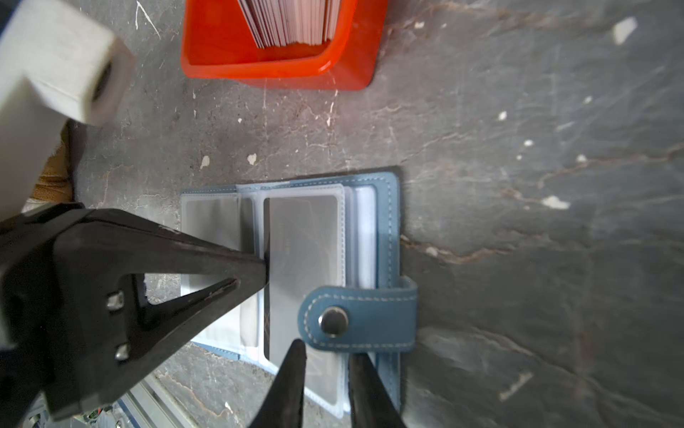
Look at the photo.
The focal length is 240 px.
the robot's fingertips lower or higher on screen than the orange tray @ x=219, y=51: Lower.
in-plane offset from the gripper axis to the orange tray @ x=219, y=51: 2.1 inches left / 4.0 inches up.
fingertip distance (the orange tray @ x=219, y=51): 5.6 inches.
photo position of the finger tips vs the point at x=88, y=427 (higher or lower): Higher.
